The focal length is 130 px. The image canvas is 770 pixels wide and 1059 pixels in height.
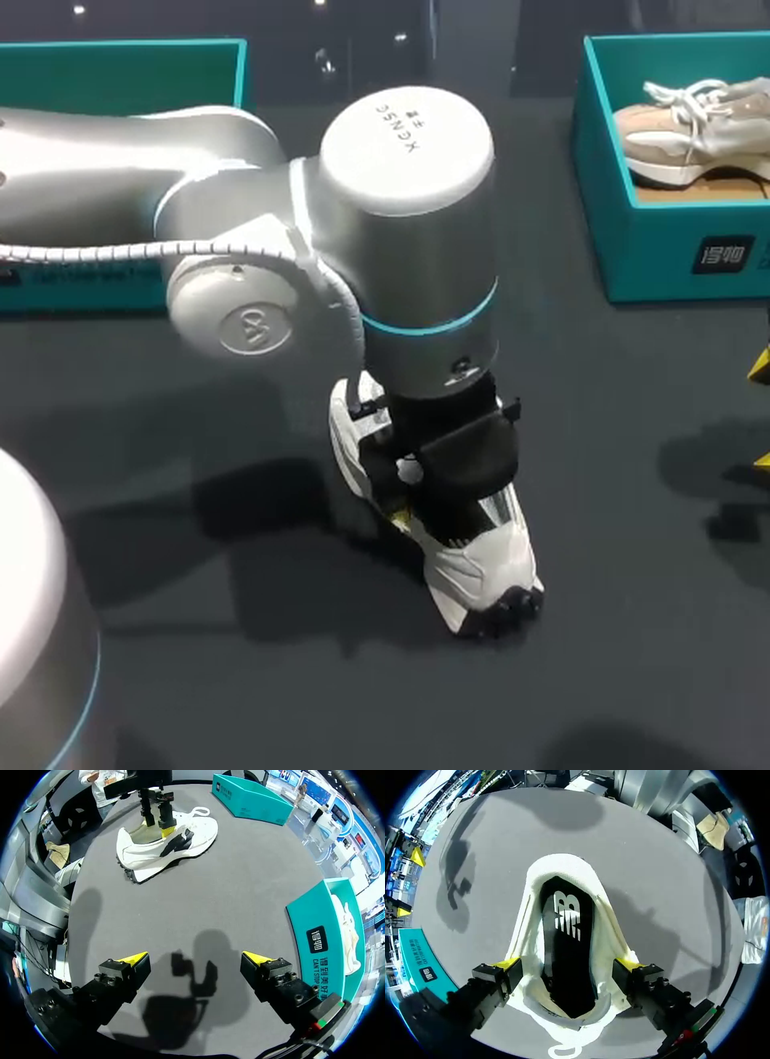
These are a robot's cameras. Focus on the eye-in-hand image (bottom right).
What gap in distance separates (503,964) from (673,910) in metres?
0.255

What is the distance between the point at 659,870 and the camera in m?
0.181

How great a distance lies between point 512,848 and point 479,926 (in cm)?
16.5

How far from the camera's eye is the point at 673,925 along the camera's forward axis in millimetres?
176

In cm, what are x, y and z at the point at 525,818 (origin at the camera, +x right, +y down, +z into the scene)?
(-10.4, -20.6, 20.3)

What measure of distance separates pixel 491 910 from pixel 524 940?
14.7 centimetres

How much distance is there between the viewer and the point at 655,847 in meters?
0.183

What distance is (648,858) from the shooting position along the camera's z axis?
0.183 metres

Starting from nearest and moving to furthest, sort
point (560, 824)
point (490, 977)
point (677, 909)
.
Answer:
point (490, 977), point (677, 909), point (560, 824)

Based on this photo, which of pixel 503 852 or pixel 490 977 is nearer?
pixel 490 977

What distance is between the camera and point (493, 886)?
20.0 cm

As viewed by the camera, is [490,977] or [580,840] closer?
[490,977]

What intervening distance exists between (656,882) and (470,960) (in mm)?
404

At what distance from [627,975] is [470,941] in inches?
11.22

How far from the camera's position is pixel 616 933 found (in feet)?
0.312

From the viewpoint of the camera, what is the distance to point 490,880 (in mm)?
202

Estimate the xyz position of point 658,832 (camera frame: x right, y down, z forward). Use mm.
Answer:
(181, -174, 182)

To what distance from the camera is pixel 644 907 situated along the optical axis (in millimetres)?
182

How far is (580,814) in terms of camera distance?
195 millimetres

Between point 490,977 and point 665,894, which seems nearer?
point 490,977

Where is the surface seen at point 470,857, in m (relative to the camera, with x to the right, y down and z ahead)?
(-0.249, -0.137, 0.210)

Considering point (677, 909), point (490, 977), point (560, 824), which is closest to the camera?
point (490, 977)

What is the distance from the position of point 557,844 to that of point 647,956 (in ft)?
0.797
